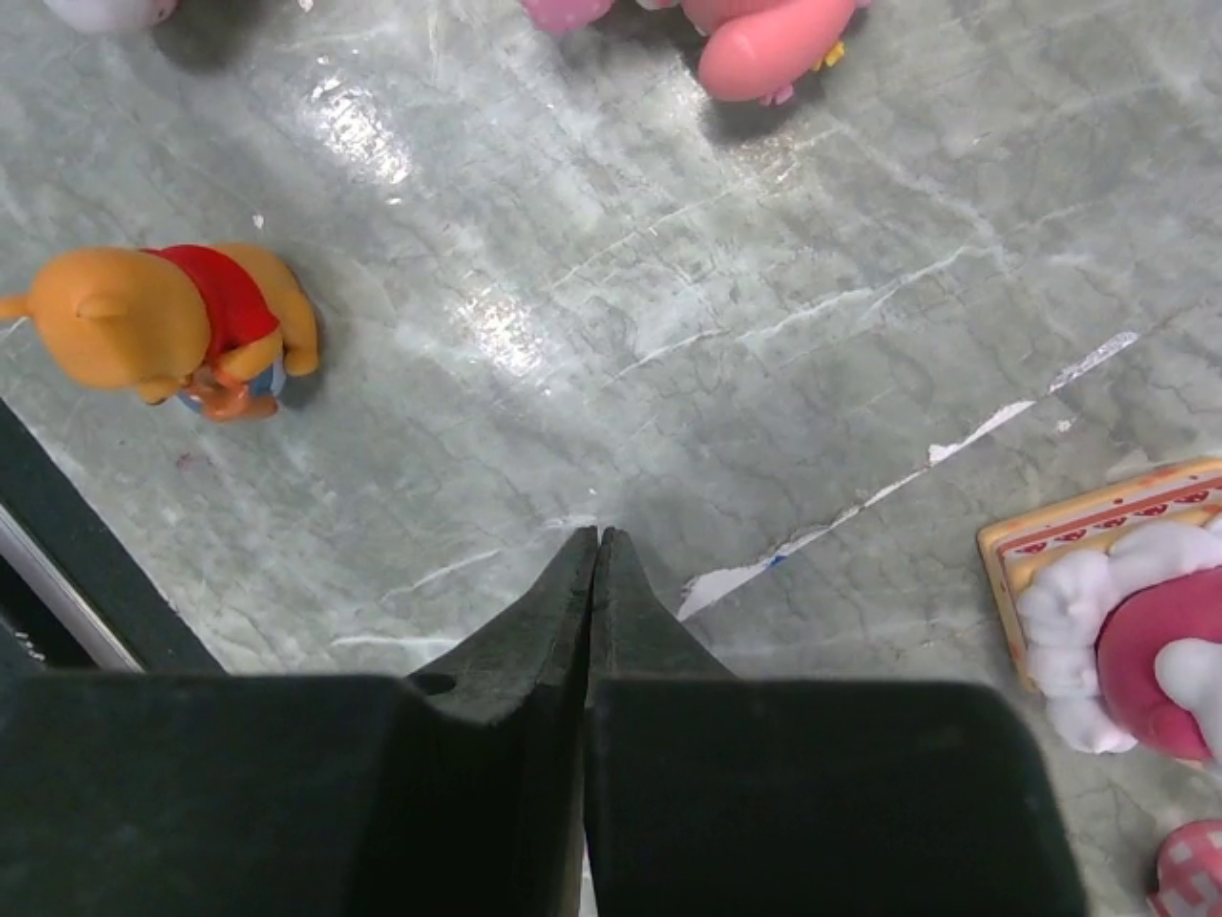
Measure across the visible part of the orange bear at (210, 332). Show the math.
Real size ≈ 4.9 cm
Edge pixels: (41, 337), (320, 329)
Apparent size = sqrt((320 - 41)^2 + (337 - 329)^2) = 279 px
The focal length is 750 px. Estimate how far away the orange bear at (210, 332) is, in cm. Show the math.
Depth = focal length * real size / apparent size = 750 * 4.9 / 279 = 13.2 cm
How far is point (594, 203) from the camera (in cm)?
15.1
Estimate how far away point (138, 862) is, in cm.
3.0
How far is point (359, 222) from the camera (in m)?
0.16
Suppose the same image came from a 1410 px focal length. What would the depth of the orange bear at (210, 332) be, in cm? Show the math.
Depth = focal length * real size / apparent size = 1410 * 4.9 / 279 = 24.8 cm
